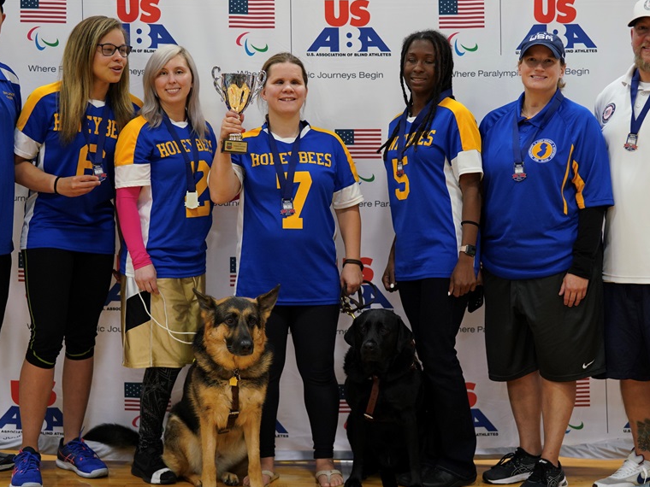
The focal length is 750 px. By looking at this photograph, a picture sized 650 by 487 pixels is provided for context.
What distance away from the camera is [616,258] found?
10.6 feet

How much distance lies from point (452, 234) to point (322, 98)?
110 centimetres

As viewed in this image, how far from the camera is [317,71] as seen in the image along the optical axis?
398 centimetres

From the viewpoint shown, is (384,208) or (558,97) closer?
(558,97)

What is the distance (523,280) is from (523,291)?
49 mm

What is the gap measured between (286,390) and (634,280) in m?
1.87

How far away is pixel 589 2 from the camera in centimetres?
395

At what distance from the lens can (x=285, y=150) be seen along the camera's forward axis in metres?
3.42

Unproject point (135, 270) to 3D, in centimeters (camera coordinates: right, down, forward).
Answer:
(-87, 12, 342)

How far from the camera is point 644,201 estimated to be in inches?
124

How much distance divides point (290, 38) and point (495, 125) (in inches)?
47.9

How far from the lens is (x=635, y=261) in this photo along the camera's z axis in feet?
10.4

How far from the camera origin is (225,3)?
3.96 m

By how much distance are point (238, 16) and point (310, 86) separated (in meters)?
0.53

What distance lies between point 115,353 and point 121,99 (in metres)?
1.37

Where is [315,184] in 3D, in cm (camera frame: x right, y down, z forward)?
(-4, -27, 339)

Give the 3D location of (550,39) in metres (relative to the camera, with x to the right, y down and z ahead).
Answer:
(0.98, -0.89, 3.25)

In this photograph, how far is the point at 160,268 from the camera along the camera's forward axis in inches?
137

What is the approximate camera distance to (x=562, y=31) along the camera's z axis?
156 inches

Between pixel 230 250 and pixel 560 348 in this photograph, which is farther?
pixel 230 250
